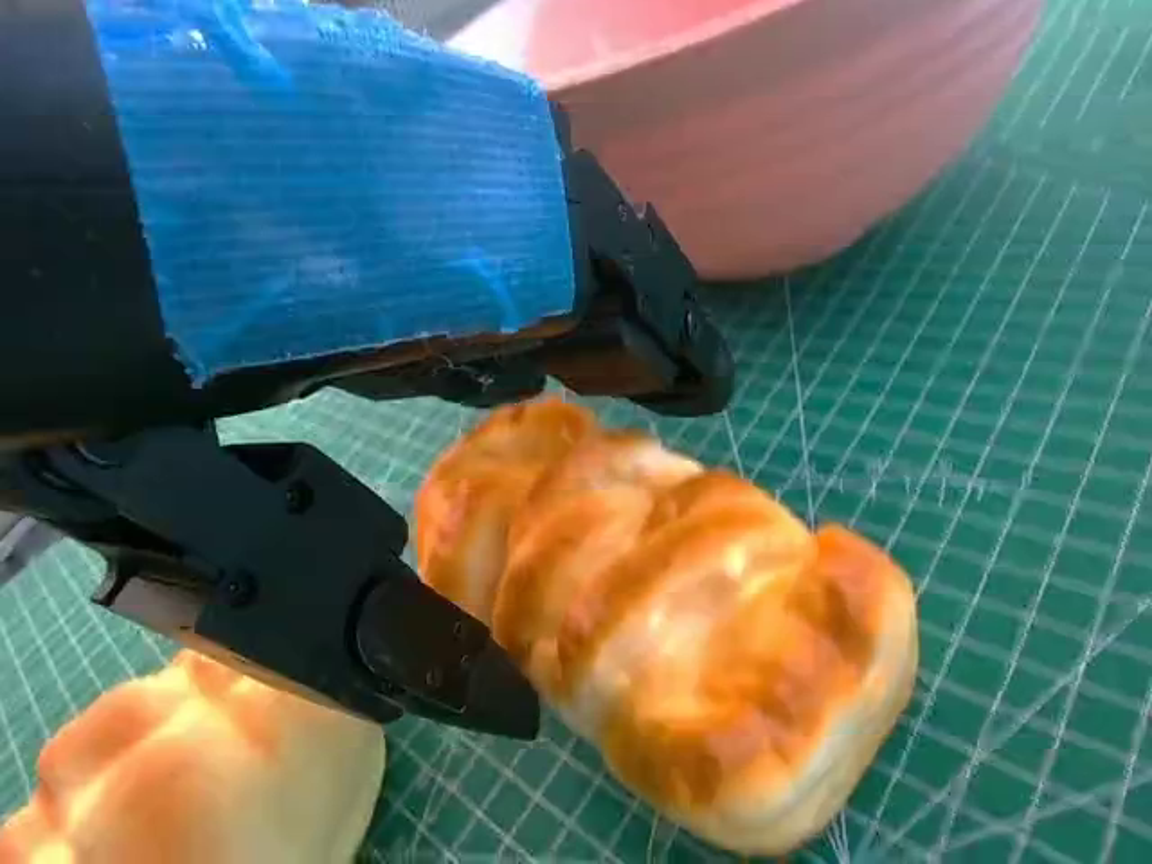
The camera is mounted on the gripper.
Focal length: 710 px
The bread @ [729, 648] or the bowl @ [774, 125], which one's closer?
the bread
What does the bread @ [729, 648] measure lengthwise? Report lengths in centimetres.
about 10.7 cm
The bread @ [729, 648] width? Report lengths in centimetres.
about 5.4 cm
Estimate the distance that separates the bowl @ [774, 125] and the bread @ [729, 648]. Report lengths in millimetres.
about 119 mm
